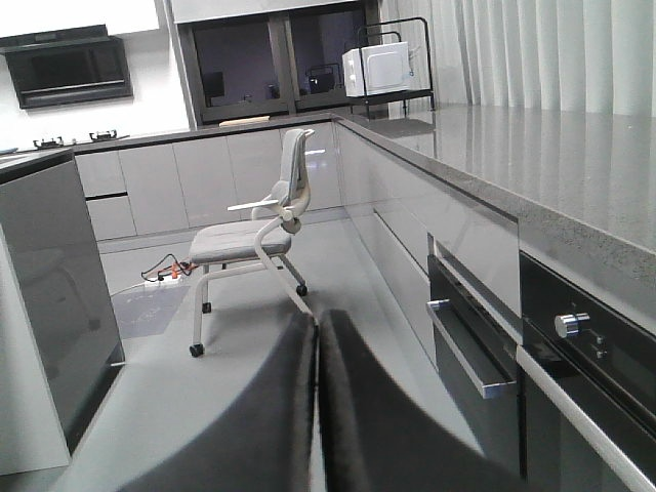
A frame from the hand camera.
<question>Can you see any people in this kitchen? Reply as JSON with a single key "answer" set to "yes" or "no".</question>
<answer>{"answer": "no"}</answer>
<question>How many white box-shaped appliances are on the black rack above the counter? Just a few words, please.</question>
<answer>Just one</answer>
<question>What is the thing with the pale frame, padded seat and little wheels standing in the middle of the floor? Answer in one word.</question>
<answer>Chair</answer>
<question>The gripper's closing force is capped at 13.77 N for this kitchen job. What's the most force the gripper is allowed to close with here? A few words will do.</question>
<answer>13.77 N</answer>
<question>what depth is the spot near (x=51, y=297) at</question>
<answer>1.69 meters</answer>
